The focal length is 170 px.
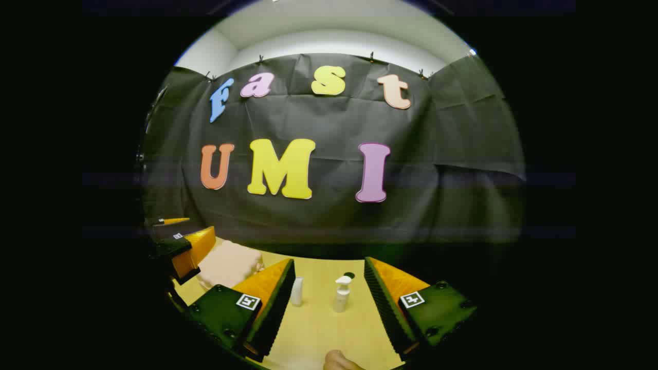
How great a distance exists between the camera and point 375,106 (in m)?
0.77

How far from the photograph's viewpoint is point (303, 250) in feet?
2.88

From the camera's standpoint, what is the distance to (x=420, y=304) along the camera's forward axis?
0.06 metres

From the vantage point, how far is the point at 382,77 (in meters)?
0.74

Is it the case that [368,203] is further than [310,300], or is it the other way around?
[368,203]

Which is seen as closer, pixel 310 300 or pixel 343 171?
pixel 310 300

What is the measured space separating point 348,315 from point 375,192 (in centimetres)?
63.7

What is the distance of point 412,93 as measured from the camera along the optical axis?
0.75 metres

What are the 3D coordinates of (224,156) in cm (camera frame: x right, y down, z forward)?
(-61.1, -29.9, 85.7)

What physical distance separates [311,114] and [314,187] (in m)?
0.44

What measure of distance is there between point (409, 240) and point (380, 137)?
2.168ft

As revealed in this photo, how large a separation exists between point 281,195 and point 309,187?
0.15 meters

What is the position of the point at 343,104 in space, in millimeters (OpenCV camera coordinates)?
(93, -588, 770)

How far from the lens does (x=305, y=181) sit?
0.83 m

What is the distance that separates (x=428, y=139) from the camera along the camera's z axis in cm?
80.7

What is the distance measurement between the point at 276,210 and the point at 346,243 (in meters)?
0.42

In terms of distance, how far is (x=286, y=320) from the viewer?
39.0 centimetres

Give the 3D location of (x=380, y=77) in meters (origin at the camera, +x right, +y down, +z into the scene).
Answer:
(0.338, -0.863, 0.738)

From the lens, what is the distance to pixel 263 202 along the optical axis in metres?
0.85

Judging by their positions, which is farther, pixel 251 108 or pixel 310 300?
pixel 251 108

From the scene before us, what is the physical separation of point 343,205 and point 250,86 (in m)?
1.07
